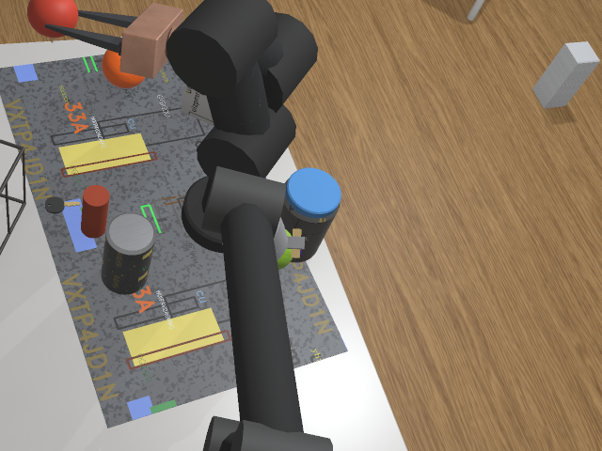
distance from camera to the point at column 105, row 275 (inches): 45.8
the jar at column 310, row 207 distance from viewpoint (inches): 46.5
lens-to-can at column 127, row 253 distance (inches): 43.0
